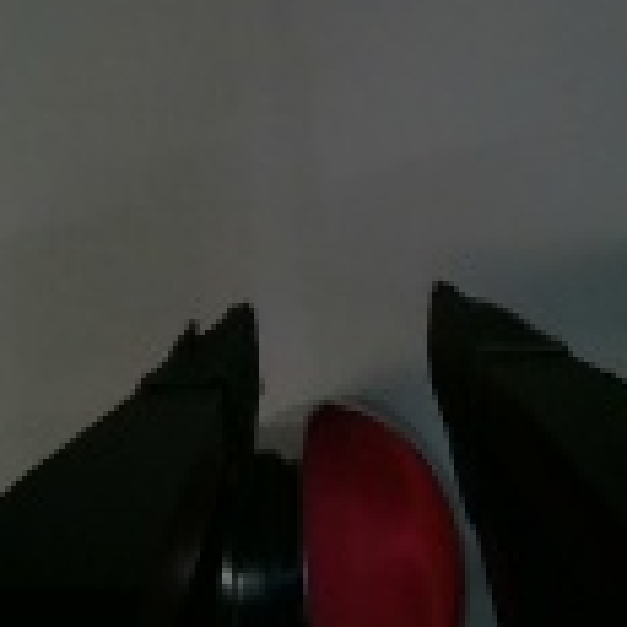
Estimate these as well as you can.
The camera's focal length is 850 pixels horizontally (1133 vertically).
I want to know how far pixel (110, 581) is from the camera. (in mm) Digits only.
76
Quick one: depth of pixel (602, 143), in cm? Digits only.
17.7
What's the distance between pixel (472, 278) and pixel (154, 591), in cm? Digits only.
11.6
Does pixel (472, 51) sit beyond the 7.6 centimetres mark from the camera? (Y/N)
Y
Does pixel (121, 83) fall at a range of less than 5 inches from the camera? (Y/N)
N
